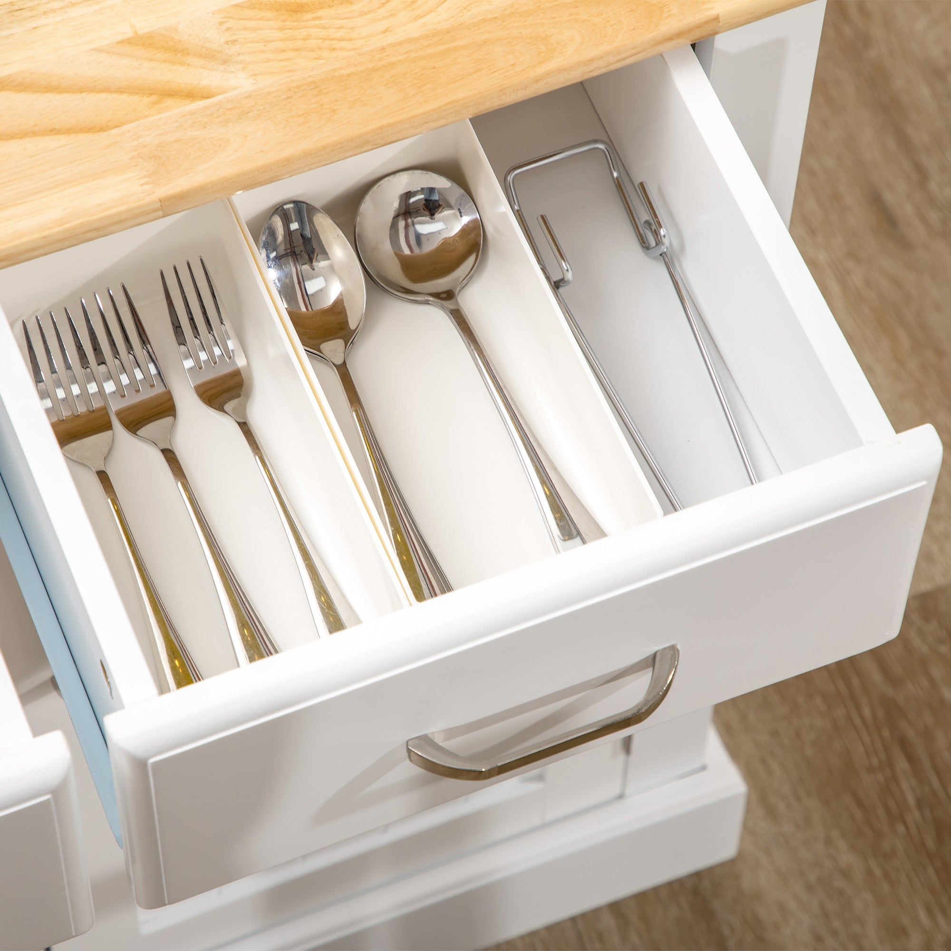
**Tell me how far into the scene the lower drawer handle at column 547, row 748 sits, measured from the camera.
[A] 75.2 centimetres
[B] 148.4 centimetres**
A

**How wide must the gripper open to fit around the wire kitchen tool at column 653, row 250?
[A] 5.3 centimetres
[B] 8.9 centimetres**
A

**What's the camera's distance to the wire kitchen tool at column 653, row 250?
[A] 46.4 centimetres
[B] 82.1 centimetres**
B

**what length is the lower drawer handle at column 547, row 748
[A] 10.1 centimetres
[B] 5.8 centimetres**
A

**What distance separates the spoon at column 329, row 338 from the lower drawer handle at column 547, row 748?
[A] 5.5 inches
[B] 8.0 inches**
B

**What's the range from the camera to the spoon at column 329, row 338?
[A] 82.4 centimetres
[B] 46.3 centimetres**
A

